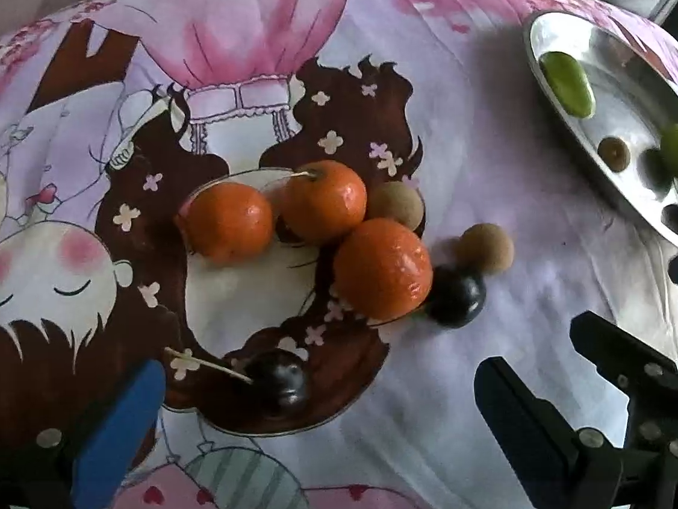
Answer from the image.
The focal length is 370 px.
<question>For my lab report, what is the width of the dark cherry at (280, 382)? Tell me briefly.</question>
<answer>The dark cherry at (280, 382): about 0.023m.</answer>
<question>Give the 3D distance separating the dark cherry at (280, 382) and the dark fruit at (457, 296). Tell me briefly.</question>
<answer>approx 0.083m</answer>
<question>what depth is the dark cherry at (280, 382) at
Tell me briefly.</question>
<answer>Estimated at 0.138m.</answer>
